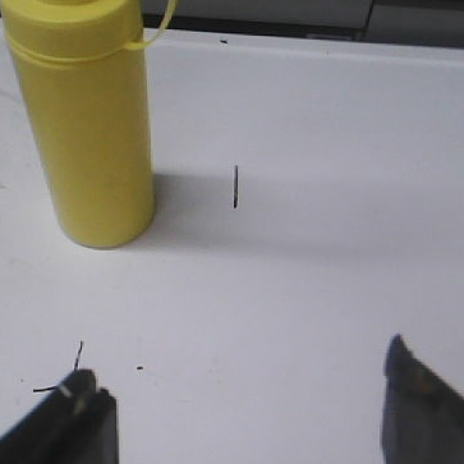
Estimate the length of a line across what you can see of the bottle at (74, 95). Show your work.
True size ≈ 5.8 cm
Endpoints: (27, 107), (146, 79)
Size in pixels = sqrt((146 - 27)^2 + (107 - 79)^2) = 122 px
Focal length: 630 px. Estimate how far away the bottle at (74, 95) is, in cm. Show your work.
Depth = focal length * true size / size in pixels = 630 * 5.8 / 122 = 30.0 cm
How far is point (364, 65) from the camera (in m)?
0.51
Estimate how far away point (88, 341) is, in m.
0.35
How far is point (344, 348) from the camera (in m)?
0.36
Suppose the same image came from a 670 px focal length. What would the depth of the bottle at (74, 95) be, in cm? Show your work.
Depth = focal length * true size / size in pixels = 670 * 5.8 / 122 = 31.9 cm
